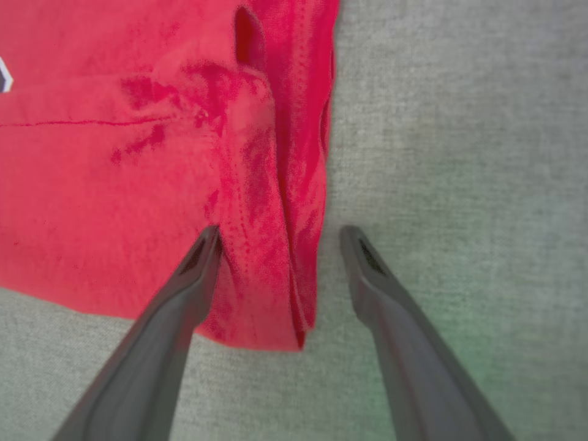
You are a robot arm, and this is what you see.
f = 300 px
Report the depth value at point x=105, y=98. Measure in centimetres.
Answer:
10.8cm
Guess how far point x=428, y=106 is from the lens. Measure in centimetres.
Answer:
9.4cm
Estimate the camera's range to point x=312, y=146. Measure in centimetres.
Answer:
9.8cm
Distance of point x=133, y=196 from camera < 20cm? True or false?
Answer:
true
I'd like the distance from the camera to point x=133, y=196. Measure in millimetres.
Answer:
112mm
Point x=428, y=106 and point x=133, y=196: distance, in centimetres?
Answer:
10.8cm
